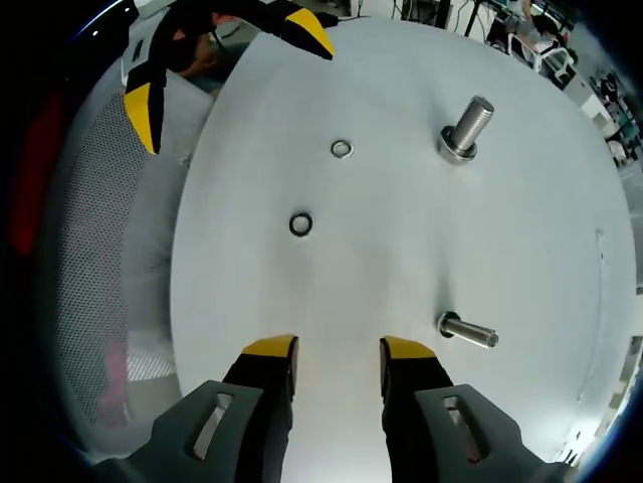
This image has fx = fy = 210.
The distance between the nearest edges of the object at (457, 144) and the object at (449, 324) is 11.9 centimetres.
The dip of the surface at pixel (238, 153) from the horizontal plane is 0°.
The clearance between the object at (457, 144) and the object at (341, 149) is 7.2 centimetres.
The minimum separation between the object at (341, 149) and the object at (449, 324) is 14.3 centimetres.
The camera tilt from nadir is 14°.
